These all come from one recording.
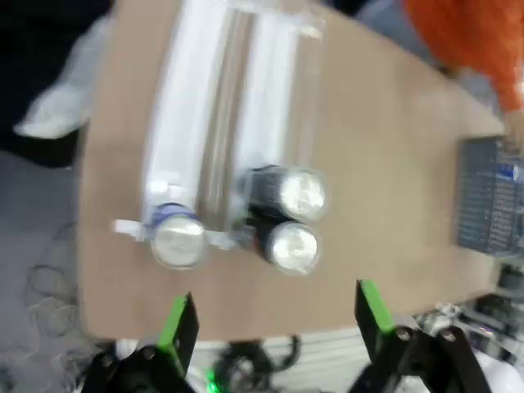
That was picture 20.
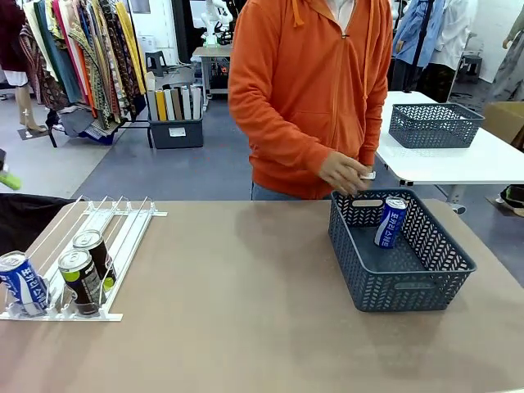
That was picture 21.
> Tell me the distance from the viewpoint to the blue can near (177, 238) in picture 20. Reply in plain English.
Along the camera's viewing axis, the blue can near (177, 238) in picture 20 is 25.5 cm out.
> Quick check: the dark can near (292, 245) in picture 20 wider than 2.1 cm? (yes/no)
yes
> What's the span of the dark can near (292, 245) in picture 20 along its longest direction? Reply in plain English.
The longest measurement of the dark can near (292, 245) in picture 20 is around 7.5 cm.
